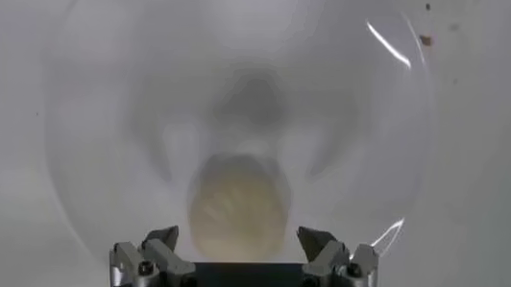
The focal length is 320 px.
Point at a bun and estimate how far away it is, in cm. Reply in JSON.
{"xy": [236, 206], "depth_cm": 27.1}
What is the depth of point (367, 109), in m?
0.27
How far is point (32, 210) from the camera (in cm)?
26.3
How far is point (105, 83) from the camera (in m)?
0.25
